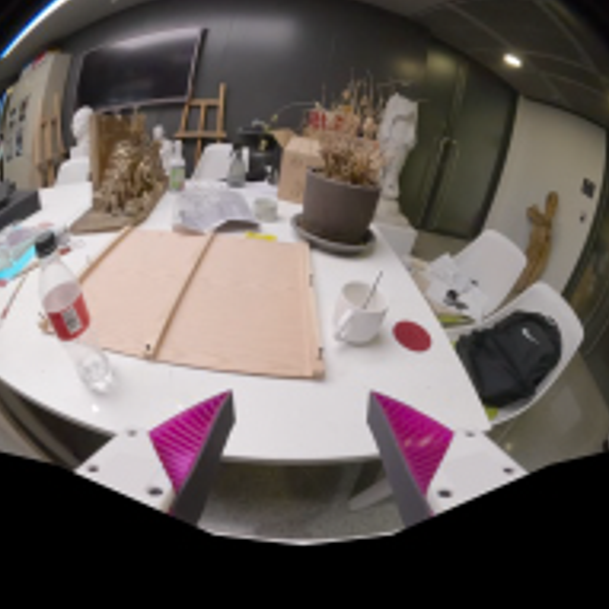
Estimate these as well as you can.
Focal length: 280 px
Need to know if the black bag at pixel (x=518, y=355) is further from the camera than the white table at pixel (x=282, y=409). yes
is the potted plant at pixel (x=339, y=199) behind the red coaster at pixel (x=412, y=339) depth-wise yes
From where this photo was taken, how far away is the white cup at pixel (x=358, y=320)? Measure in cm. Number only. 45.9
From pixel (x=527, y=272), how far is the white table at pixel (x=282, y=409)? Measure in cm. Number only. 364.7
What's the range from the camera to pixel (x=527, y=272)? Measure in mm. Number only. 2619
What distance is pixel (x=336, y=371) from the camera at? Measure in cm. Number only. 45.1
